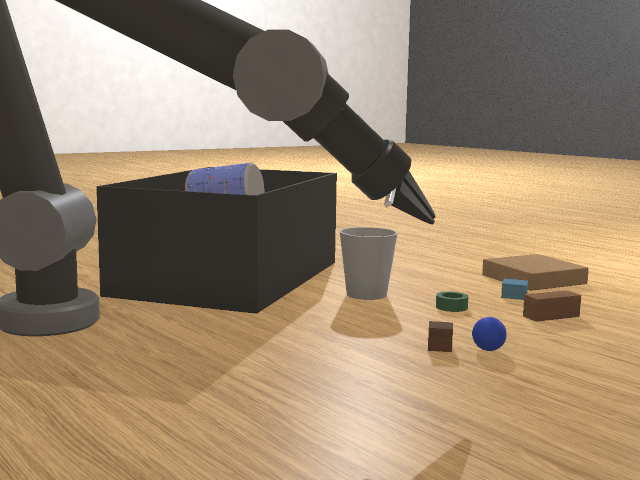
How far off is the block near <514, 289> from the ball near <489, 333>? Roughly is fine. 29cm.
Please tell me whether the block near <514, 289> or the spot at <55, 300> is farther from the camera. The block near <514, 289>.
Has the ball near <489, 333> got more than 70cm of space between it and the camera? Yes.
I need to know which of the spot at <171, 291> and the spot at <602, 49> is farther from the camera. The spot at <602, 49>.
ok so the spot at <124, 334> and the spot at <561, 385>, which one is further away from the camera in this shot The spot at <124, 334>.
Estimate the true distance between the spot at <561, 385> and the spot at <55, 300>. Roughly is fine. 64cm.
